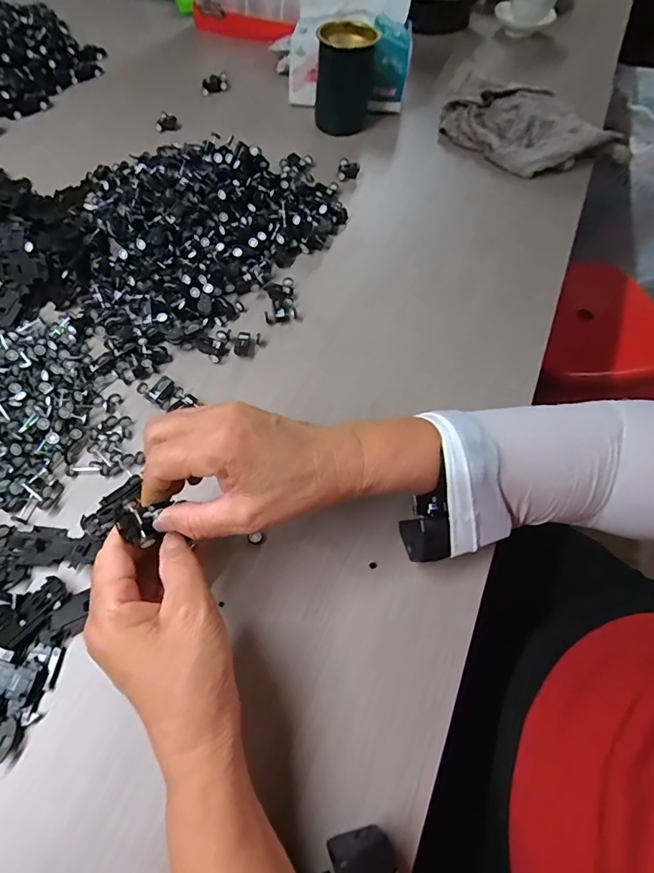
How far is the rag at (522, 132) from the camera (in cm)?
57.2
